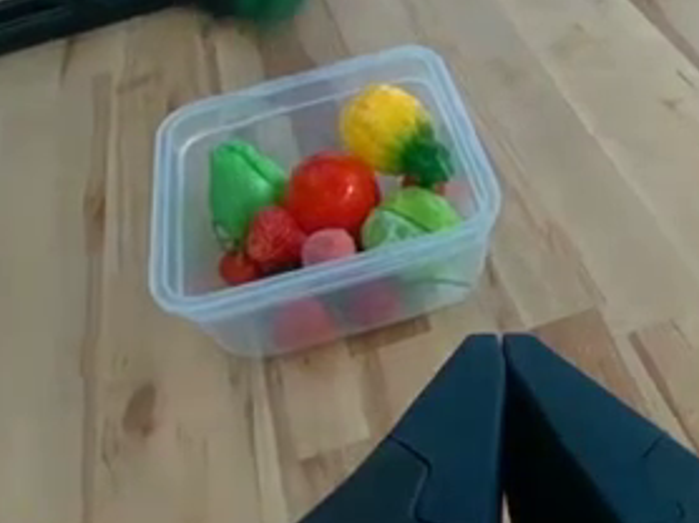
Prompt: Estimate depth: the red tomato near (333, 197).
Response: 43.1 cm.

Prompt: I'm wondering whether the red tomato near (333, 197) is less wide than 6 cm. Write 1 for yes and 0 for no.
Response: 1

